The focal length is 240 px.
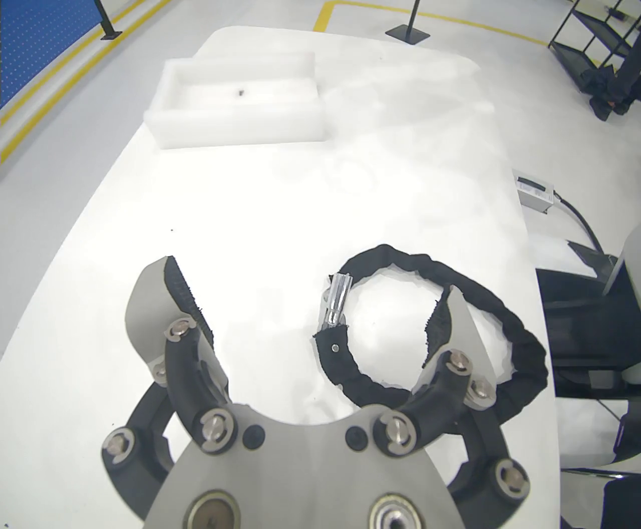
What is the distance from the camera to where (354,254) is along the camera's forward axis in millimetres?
288

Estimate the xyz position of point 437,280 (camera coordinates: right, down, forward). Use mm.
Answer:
(145, 13, 263)

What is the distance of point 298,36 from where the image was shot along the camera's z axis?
0.499m

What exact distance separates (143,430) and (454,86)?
643mm

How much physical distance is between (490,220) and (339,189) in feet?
0.684

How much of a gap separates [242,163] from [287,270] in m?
0.182

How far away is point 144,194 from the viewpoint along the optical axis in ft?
1.044

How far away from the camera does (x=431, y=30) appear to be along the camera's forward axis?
1892 mm

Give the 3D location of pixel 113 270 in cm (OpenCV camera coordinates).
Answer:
(-22.6, 0.1, 27.2)

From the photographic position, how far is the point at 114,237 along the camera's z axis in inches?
11.42

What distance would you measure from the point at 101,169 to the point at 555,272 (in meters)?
1.853

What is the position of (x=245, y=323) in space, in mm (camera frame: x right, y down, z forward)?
(-65, 57, 252)

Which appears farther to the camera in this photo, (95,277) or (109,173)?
(109,173)

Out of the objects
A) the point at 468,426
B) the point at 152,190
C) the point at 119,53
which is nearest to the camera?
the point at 468,426

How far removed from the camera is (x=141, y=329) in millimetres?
87

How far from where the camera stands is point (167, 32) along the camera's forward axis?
179.8 cm

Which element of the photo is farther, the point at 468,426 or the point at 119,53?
the point at 119,53

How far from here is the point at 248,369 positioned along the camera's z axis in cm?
23.3

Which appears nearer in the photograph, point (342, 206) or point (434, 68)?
point (342, 206)

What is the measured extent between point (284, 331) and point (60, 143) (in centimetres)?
187.9

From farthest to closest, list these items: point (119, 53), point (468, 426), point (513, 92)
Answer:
1. point (119, 53)
2. point (513, 92)
3. point (468, 426)

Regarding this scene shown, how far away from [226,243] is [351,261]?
0.150m

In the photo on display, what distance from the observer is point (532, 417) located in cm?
21.9
